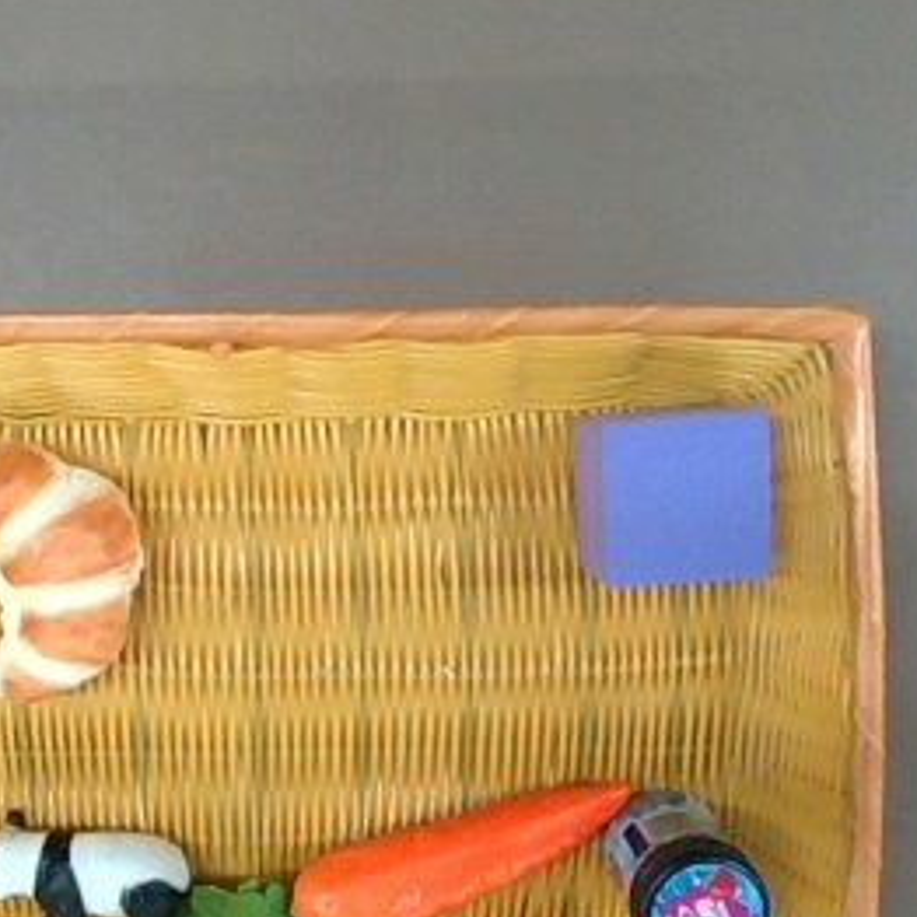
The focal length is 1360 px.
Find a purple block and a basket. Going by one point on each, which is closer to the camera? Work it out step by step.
Purple block: pixel (673, 488), depth ≈ 48.6 cm
Basket: pixel (376, 645), depth ≈ 55.5 cm
Depths: 48.6 < 55.5
Closer to the camera: purple block
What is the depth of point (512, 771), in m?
0.561
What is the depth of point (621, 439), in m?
0.484
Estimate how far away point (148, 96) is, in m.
0.532
